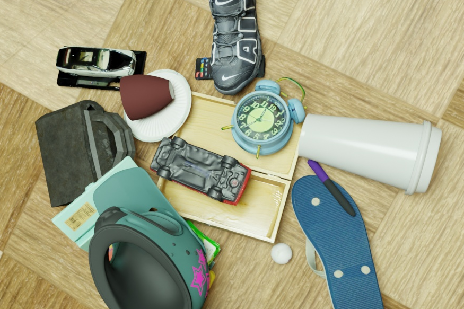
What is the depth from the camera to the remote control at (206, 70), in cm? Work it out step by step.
Edge pixels: (195, 69), (265, 66)
Actual size across the line of sight ≈ 13.9 cm
Size in the image = √((265 - 195)² + (69 - 66)²) = 70 px
Focal length ≈ 490 px
Distance from the camera = focal length × actual size / size in the image = 490 × 13.9 / 70 = 97.3 cm
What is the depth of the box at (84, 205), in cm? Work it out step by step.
Edge pixels: (135, 162), (67, 236)
Actual size across the line of sight ≈ 19.5 cm
Size in the image = √((135 - 67)² + (236 - 162)²) = 100 px
Distance from the camera = focal length × actual size / size in the image = 490 × 19.5 / 100 = 95.5 cm
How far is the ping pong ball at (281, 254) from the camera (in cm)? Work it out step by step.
Edge pixels: (270, 253), (292, 253)
Actual size across the line of sight ≈ 4.3 cm
Size in the image = 292 - 270 = 22 px
Distance from the camera = focal length × actual size / size in the image = 490 × 4.3 / 22 = 95.8 cm
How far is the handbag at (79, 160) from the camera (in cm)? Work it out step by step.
Edge pixels: (50, 112), (68, 204)
Actual size across the line of sight ≈ 19.0 cm
Size in the image = √((68 - 50)² + (204 - 112)²) = 94 px
Distance from the camera = focal length × actual size / size in the image = 490 × 19.0 / 94 = 99.0 cm
